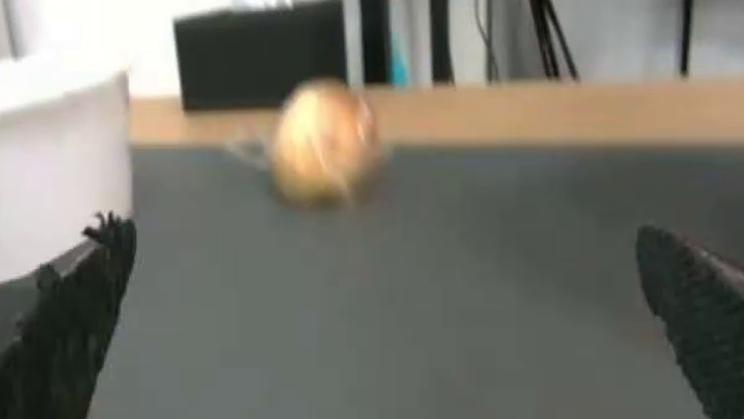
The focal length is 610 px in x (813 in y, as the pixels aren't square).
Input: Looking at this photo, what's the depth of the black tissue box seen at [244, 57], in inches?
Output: 30.8 in
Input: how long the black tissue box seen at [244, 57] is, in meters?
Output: 0.225 m
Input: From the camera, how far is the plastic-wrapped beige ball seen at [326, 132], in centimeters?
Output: 45.9 cm
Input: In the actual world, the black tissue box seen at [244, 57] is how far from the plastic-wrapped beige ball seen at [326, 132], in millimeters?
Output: 361 mm
